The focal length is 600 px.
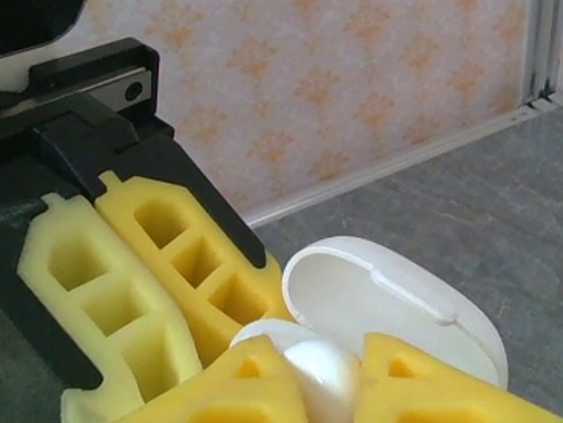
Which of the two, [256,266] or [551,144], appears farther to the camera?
[551,144]

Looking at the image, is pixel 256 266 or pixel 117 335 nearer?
pixel 117 335

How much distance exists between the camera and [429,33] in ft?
2.377

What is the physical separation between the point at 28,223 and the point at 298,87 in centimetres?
61.1

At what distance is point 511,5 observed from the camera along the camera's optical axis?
0.743 metres

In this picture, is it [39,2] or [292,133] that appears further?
[292,133]

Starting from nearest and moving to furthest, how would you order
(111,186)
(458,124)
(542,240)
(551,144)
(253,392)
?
(253,392) → (111,186) → (542,240) → (551,144) → (458,124)

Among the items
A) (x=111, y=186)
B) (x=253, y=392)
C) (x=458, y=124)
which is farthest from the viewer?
(x=458, y=124)

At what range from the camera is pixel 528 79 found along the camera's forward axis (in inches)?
32.25

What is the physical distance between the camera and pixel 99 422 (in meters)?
0.105

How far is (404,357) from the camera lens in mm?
85

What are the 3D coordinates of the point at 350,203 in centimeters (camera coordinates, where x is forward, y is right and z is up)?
(68.9, 8.0, 1.1)

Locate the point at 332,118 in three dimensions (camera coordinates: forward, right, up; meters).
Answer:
(0.748, 0.064, 0.118)

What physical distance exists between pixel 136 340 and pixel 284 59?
1.954 ft

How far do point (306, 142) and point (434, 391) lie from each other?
69.1cm

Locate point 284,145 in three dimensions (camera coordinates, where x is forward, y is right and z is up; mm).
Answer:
(747, 5, 82)

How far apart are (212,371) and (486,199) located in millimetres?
620

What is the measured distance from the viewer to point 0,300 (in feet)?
0.350

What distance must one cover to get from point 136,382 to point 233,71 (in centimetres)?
58.1

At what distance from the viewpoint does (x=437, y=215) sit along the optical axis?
25.62 inches

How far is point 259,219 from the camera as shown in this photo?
0.697 m

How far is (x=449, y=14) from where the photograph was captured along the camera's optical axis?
71.7cm

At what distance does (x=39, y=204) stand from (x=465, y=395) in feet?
0.279
